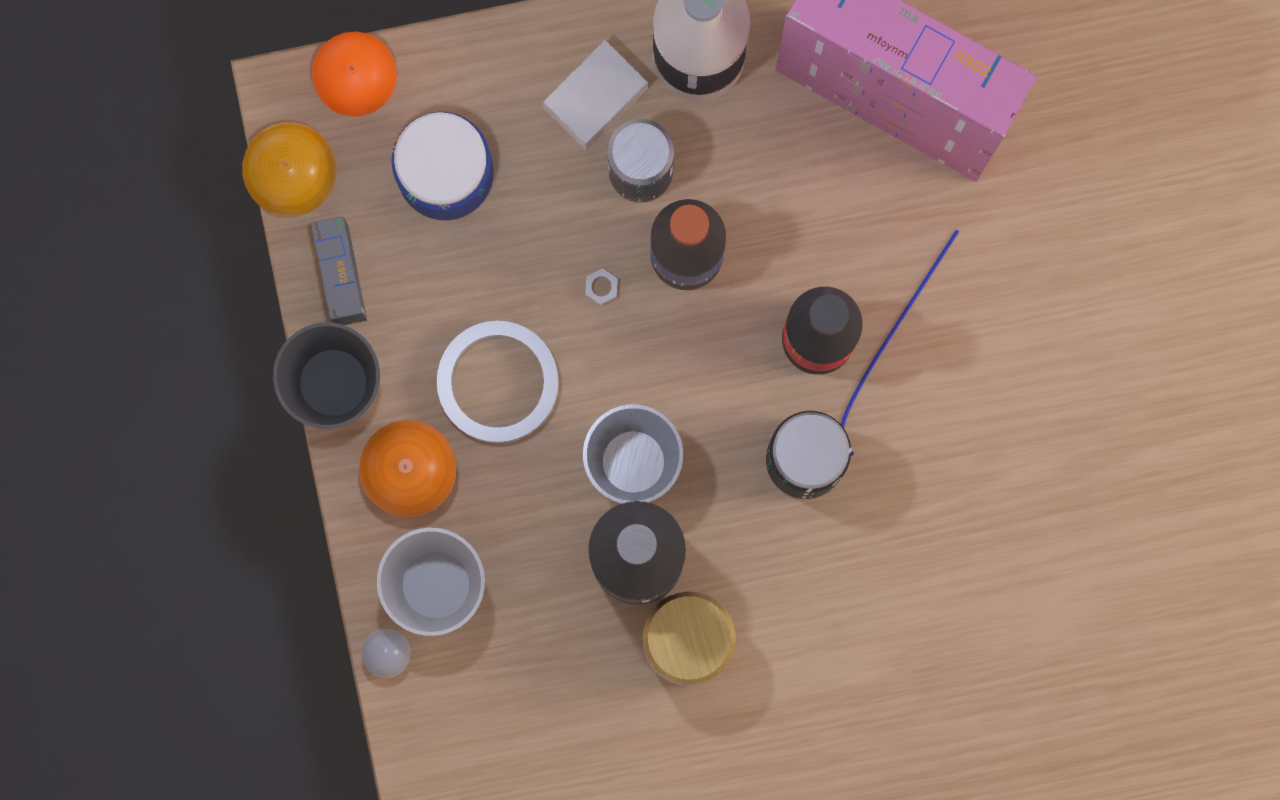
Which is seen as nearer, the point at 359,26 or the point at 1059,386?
the point at 1059,386

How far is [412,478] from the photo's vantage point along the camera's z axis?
3.72m

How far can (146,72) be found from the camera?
451.6 cm

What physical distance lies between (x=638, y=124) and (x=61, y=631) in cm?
107.0

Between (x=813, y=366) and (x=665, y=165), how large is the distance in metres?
0.20

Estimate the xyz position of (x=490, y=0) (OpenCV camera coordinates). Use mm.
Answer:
(-146, -390, 4520)

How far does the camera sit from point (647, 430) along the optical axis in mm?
3775

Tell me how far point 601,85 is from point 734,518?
37.0 cm

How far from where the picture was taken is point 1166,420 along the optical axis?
379.8 cm

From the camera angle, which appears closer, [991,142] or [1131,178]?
[991,142]

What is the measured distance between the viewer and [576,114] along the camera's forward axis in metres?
3.77

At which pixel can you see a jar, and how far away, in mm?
(442, 165), 3708 mm

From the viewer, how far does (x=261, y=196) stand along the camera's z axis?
375.6 centimetres

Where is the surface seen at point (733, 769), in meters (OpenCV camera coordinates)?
(0.076, 0.302, 3.779)

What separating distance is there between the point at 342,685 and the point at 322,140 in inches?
33.91

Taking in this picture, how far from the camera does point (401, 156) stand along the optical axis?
146.02 inches

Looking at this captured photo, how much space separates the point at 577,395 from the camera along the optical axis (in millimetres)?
3800

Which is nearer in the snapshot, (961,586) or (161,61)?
(961,586)
